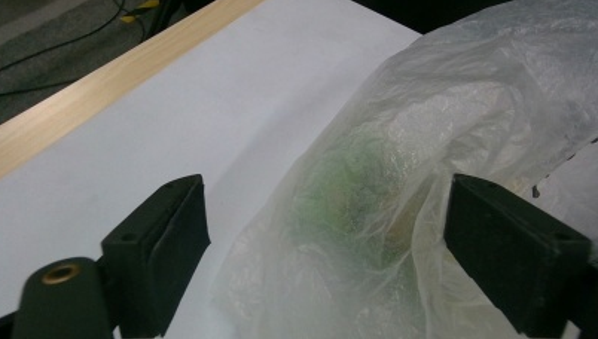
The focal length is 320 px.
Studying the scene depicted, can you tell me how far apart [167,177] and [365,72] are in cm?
24.6

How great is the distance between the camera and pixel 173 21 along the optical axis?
1.35m

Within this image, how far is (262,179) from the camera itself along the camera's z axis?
27.0 centimetres

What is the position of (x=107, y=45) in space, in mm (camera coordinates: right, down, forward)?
(-731, -476, 1222)

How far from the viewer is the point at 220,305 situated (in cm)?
21.3

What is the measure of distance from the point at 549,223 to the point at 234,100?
28.1cm

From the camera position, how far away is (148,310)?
66mm

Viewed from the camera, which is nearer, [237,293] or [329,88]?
[237,293]

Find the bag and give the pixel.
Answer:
(439, 112)

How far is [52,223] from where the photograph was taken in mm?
220

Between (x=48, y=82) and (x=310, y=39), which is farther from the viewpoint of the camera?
(x=48, y=82)

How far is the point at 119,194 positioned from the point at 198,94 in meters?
0.12

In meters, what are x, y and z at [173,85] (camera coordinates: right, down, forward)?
(-0.120, -0.080, 0.308)

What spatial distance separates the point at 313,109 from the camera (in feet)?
1.07

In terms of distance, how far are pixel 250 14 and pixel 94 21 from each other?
48.53 inches

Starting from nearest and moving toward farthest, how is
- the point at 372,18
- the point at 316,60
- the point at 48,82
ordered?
the point at 316,60 < the point at 372,18 < the point at 48,82

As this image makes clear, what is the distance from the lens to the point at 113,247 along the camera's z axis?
62 mm

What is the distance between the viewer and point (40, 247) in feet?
0.69
